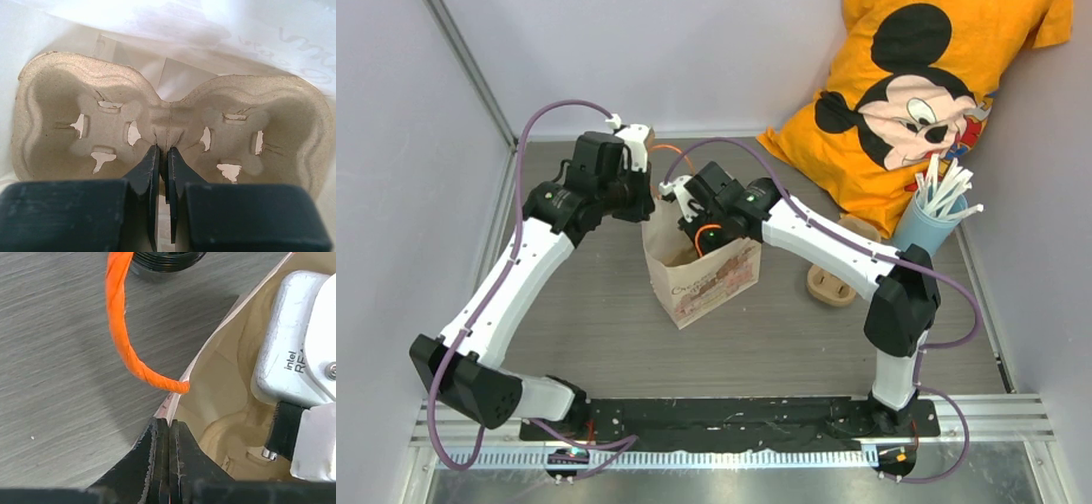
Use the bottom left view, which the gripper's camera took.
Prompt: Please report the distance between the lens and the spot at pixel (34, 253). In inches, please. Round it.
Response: The depth is 15 inches.

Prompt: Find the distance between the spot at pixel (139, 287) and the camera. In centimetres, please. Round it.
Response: Its depth is about 40 centimetres.

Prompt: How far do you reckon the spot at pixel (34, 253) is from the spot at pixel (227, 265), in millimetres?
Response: ~207 millimetres

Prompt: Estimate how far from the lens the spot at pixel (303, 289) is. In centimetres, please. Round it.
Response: I'd say 11 centimetres.

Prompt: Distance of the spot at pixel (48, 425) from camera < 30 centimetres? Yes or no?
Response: No.

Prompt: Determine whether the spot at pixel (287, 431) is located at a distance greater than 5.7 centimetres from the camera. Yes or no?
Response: Yes.

